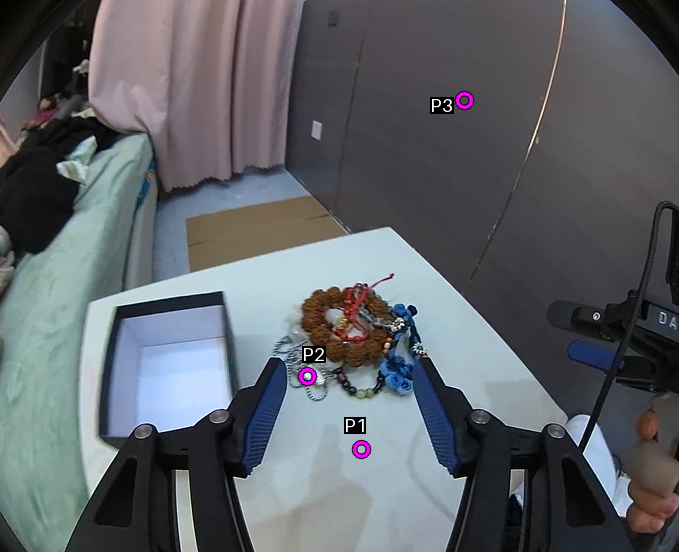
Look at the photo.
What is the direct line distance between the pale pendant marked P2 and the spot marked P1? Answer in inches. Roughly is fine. 3 inches
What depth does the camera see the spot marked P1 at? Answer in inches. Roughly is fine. 7 inches
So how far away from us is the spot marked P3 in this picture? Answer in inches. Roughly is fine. 21 inches
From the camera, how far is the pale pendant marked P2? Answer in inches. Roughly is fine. 8 inches
